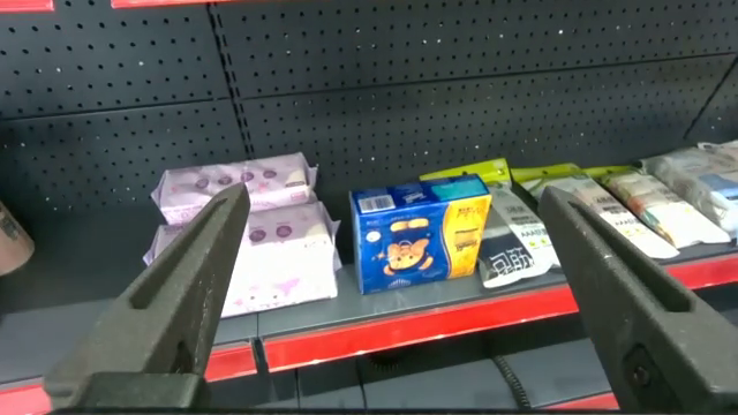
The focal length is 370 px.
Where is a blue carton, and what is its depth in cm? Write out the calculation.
Position in the image: (421, 235)
Edge pixels: (354, 243), (483, 223)
Size in the image = √((483 - 354)² + (243 - 223)²) = 131 px
Real size ≈ 16.2 cm
Depth = focal length × real size / size in the image = 370 × 16.2 / 131 = 45.8 cm
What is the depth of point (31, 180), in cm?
57.4
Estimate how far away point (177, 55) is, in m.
0.505
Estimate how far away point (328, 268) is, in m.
0.466
